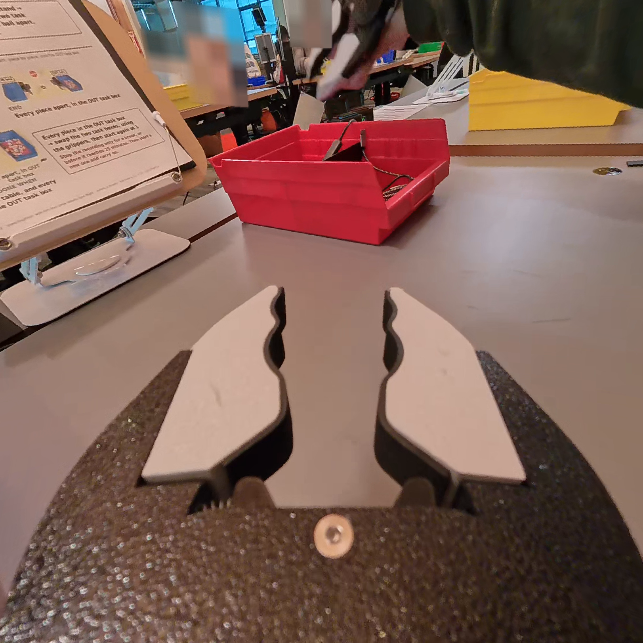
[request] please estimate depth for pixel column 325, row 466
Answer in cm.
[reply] Depth: 20.0cm.
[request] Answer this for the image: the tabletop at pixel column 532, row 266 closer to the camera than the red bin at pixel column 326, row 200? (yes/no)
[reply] yes
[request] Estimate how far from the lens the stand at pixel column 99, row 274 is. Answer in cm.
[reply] Roughly 45.7cm from the viewpoint.
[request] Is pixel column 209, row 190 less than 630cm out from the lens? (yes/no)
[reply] yes
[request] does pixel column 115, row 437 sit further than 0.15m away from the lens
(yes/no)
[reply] no
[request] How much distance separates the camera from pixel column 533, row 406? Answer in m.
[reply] 0.073m.
